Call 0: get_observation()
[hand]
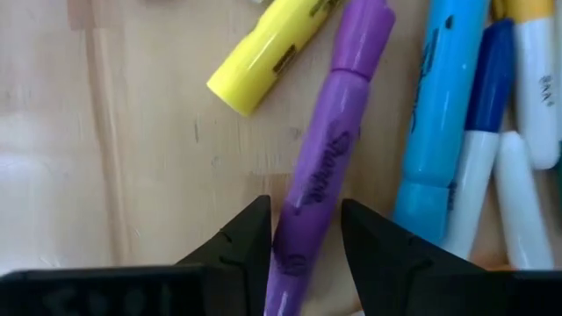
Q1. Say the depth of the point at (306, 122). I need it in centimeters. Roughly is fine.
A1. The depth is 11 centimetres.

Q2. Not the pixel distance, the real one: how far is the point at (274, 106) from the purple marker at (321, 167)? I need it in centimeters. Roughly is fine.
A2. Close to 3 centimetres.

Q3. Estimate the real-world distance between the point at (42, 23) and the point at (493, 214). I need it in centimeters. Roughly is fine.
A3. The distance is about 19 centimetres.

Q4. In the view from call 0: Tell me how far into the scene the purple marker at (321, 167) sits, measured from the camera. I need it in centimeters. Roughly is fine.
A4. 9 centimetres, roughly.

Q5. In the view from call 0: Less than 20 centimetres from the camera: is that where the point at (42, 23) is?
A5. Yes.

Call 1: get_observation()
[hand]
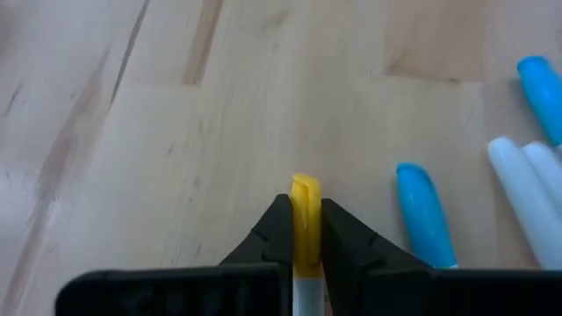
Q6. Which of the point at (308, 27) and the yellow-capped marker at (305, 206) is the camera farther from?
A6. That would be the point at (308, 27).

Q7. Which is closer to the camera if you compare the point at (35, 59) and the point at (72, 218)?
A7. The point at (72, 218), by the look of it.

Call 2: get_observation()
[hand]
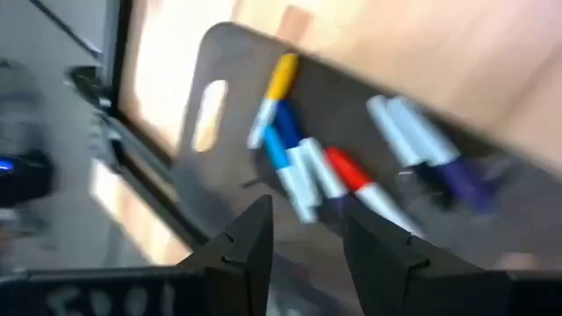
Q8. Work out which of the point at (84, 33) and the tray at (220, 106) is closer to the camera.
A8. The nearer one is the tray at (220, 106).

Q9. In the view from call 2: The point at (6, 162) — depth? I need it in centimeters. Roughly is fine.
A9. 240 centimetres or so.

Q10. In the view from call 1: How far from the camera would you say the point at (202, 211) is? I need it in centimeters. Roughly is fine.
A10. That's 12 centimetres.

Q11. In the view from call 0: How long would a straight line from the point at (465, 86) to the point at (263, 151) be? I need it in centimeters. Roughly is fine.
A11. Approximately 7 centimetres.

